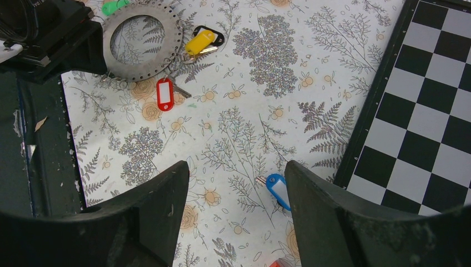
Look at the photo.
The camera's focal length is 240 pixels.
[request] Nudging the chequered board seen at [434, 100] so it sits further from the image's vertical centre line means moving it which way, left or right?
[reply] Right
[request] Would the NumPy slice img[:, :img.shape[1] // 2] include the part of the chequered board seen at [434, 100]?
[reply] No
